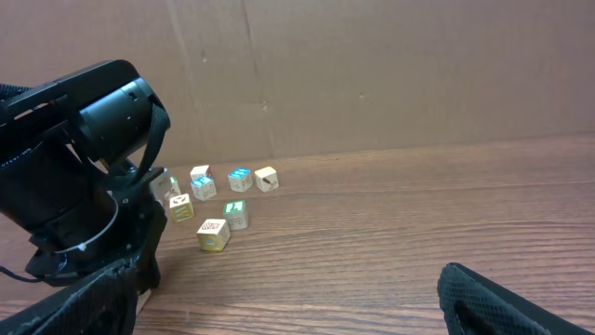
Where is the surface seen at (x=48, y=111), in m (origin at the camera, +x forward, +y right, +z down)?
(0.202, -0.166, -0.037)

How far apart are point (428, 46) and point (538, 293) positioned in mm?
410

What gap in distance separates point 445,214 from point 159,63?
58.3 centimetres

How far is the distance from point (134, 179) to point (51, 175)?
0.072 m

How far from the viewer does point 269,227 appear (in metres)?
0.433

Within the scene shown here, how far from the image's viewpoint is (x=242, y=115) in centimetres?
62.8

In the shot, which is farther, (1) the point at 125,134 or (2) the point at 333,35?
(2) the point at 333,35

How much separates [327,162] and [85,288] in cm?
54.0

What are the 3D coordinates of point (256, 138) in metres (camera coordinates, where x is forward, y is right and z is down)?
(0.646, -0.082, -0.060)

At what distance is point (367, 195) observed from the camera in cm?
46.8

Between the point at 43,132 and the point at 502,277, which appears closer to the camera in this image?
the point at 43,132

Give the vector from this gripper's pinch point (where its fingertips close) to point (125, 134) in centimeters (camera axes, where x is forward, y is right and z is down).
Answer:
(13.0, -12.6, -5.9)

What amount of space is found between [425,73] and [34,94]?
0.548m

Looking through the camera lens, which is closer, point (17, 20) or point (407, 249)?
point (407, 249)

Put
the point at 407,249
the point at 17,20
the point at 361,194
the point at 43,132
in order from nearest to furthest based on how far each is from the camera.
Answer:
the point at 43,132 → the point at 407,249 → the point at 361,194 → the point at 17,20

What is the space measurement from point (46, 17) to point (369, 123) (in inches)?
26.98

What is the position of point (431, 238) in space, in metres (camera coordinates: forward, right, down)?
(0.363, 0.166, 0.088)

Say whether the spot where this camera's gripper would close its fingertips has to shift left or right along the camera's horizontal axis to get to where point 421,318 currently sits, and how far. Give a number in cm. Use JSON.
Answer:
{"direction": "right", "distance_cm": 11.6}

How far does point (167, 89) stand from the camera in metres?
0.627

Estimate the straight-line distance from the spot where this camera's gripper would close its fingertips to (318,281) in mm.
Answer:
254

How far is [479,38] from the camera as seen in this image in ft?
1.664

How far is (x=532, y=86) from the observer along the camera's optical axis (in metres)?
0.527

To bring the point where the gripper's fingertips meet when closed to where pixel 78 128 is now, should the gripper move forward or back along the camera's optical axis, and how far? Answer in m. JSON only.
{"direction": "forward", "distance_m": 0.113}

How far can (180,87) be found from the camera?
2.033 ft

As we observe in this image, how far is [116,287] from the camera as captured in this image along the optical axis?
81mm

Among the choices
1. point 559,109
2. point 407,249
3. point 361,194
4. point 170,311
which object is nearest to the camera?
point 170,311

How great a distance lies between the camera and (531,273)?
29.8 centimetres
